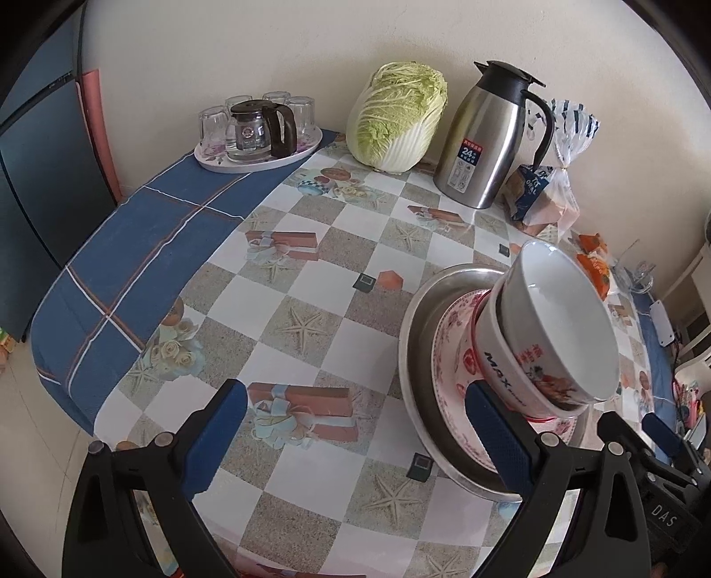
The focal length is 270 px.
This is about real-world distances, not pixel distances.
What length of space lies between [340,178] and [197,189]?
248 millimetres

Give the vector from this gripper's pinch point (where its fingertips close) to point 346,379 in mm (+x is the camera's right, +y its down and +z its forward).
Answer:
(-7, 33, 116)

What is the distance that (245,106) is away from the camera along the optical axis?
362mm

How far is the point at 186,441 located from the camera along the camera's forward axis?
0.211ft

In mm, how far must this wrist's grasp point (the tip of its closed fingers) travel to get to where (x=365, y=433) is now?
118

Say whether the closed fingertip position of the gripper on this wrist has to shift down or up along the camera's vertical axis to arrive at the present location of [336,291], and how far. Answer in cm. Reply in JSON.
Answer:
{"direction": "up", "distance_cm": 5.0}

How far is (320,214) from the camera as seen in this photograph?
1.202 ft

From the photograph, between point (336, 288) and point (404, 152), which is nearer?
point (336, 288)

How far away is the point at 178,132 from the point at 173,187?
1.694 feet

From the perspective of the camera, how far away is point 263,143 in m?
0.41

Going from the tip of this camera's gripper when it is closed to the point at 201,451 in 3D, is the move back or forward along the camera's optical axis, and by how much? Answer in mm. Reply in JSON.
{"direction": "back", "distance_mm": 65}

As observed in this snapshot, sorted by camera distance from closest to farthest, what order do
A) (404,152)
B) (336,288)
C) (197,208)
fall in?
(336,288) < (197,208) < (404,152)

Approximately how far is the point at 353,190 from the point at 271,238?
0.17m

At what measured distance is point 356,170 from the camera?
44.9 cm

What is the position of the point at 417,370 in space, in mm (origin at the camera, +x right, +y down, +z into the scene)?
(48, 49, 199)

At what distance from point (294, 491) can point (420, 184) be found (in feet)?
1.63

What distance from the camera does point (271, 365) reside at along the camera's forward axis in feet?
0.80

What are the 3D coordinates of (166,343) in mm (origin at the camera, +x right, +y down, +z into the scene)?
(-197, 40, 235)

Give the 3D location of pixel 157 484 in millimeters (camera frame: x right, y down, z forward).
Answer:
(-50, 46, 44)

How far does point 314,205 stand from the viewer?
377mm

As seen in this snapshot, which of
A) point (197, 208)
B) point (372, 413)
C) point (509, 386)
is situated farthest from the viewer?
point (197, 208)

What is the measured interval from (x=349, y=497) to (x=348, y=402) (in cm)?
8.7

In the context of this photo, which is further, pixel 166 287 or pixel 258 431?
pixel 166 287

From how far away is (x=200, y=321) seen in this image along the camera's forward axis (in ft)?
0.84

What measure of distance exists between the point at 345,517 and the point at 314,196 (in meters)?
0.41

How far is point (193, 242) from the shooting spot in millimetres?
313

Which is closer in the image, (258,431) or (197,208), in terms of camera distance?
(258,431)
